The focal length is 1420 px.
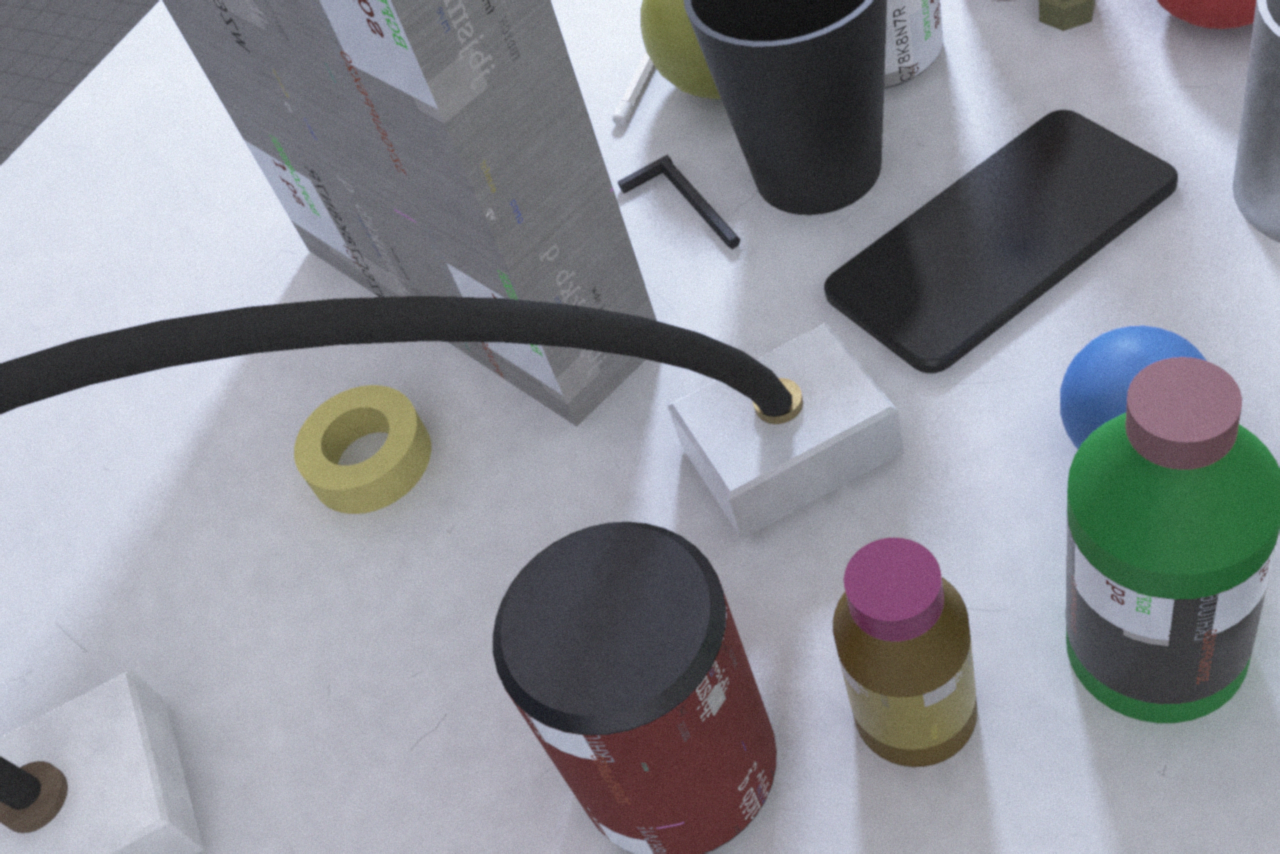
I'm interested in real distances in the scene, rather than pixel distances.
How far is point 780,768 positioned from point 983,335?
207 mm

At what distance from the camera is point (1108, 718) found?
1.615ft

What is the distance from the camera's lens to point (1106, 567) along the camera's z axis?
427mm

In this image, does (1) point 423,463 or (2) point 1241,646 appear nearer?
(2) point 1241,646

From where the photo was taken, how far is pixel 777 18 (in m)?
0.66

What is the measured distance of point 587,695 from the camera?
1.373 ft

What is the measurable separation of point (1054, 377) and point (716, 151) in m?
0.22

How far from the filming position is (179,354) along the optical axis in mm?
398

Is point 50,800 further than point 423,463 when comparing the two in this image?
No

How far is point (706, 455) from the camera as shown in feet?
1.84

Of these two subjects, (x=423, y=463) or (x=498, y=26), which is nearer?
(x=498, y=26)

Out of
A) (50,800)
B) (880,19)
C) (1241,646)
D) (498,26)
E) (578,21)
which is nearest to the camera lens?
(1241,646)

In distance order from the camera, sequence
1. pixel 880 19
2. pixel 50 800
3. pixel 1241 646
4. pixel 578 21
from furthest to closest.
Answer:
1. pixel 578 21
2. pixel 880 19
3. pixel 50 800
4. pixel 1241 646

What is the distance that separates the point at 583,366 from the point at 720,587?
19.6 cm

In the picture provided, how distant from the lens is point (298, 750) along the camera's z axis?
55.9 centimetres

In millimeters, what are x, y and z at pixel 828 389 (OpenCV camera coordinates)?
(75, -15, 566)

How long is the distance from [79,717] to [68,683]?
57mm

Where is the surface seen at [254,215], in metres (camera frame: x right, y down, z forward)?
(-0.208, -0.114, 0.768)

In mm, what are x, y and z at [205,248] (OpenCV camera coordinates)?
(-233, -96, 760)

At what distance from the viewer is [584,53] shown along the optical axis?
0.79 meters

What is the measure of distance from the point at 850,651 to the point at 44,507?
1.352 ft

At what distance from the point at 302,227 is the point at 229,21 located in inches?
6.09

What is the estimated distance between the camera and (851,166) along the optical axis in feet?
2.13
